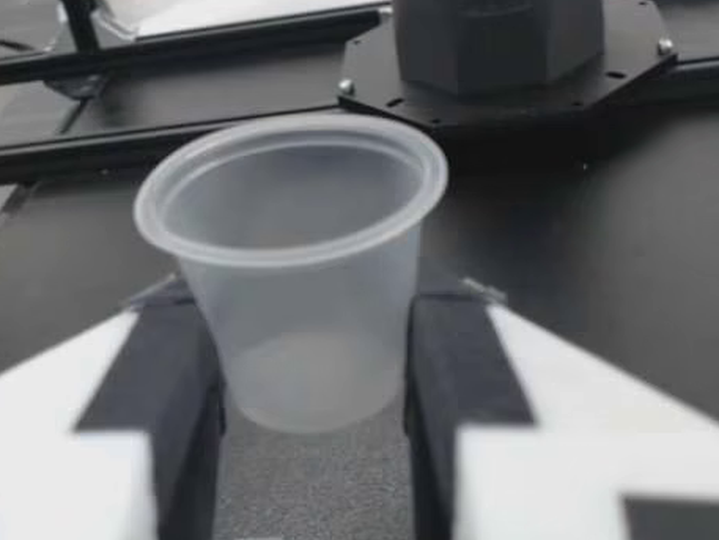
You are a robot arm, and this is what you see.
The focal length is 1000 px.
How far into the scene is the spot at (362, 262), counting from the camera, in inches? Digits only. 3.9
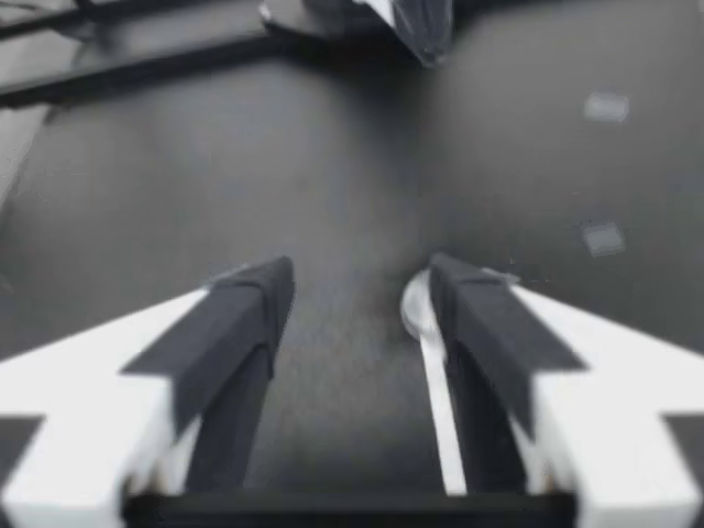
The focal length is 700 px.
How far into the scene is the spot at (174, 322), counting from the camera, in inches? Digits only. 3.4
